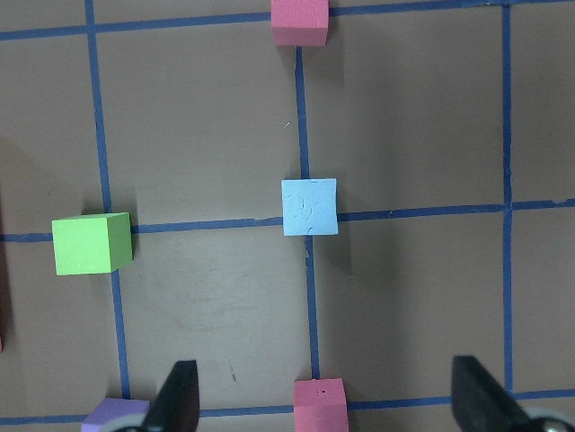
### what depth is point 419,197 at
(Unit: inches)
19.6 in

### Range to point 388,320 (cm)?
51.1 cm

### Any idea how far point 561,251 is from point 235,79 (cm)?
44.0 cm

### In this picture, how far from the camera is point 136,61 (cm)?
48.7 cm

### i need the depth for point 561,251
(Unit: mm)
501 mm

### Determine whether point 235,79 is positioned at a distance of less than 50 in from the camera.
yep

